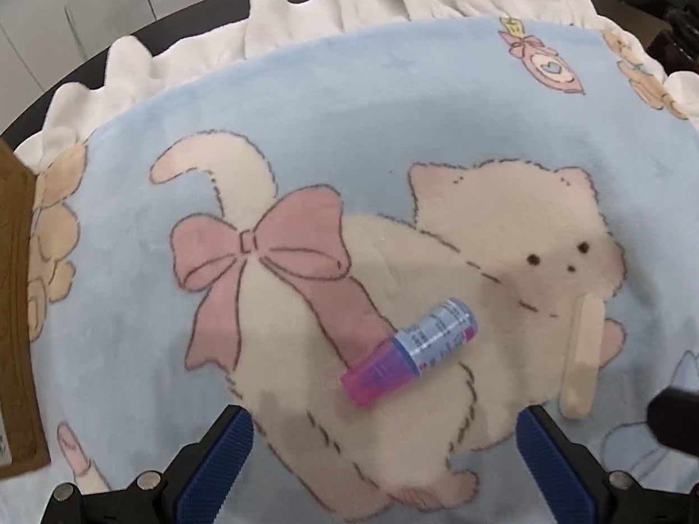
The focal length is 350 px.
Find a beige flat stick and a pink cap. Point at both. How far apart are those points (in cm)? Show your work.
Beige flat stick: pixel (584, 355), depth: about 14.2 cm
Pink cap: pixel (380, 374), depth: about 12.6 cm
Difference in the image plane: about 9.5 cm
Depth difference = 14.2 - 12.6 = 1.6 cm
Straight-line distance = sqrt(difference in the image plane^2 + depth difference^2) = sqrt(9.5^2 + 1.6^2) = 9.6 cm
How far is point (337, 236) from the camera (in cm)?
15.0
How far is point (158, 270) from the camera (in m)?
0.137
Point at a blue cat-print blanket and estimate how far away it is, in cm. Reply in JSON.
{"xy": [434, 108], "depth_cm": 17.3}
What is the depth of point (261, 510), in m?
0.120
